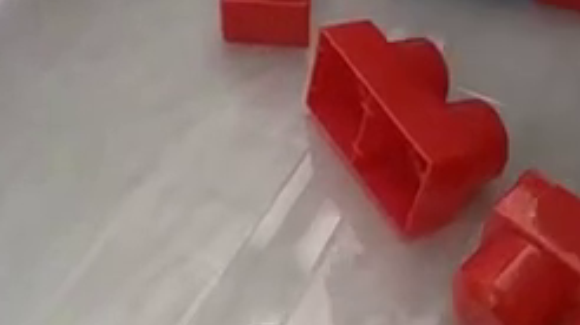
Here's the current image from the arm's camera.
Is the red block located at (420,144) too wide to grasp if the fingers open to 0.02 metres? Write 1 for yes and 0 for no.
1
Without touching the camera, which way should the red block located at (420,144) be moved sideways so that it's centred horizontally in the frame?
Left.
